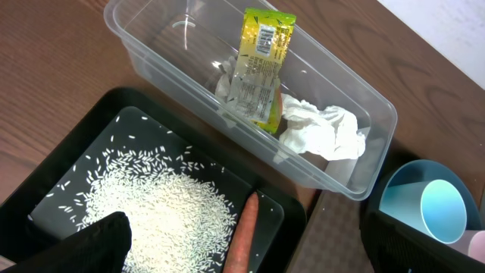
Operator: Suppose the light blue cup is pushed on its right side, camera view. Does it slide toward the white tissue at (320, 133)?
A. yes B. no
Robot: A
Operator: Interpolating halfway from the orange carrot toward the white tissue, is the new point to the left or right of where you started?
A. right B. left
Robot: A
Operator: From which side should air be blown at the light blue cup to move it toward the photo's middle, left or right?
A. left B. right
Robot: B
